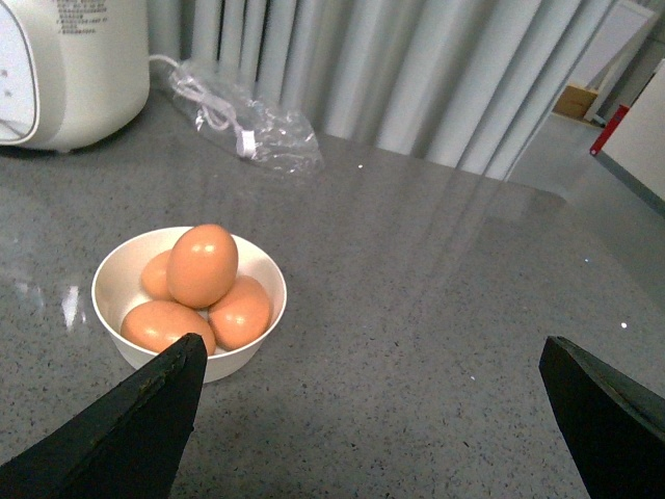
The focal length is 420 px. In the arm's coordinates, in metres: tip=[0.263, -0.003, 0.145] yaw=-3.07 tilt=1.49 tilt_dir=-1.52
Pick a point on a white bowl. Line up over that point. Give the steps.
White bowl: pixel (118, 293)
Where the gripper would land: below the picture
Error right in the picture: about -0.122 m
Error up in the picture: about 0.140 m
Picture right, in the arm's axes = (cos(yaw), sin(yaw)) = (cos(-3.07), sin(-3.07)) = (-0.997, -0.072)
Picture up, in the arm's axes = (-sin(yaw), cos(yaw)) = (0.072, -0.997)
Move = error right * picture right + error up * picture up = -0.122 * (-0.997, -0.072) + 0.140 * (0.072, -0.997) = (0.132, -0.131) m
Goal = tip + move = (0.263, -0.003) + (0.132, -0.131) = (0.395, -0.134) m
Distance to move = sqrt(0.132^2 + (-0.131)^2) = 0.186 m
Lined up before moving (within 0.02 m)? 0.186 >= 0.02, so no
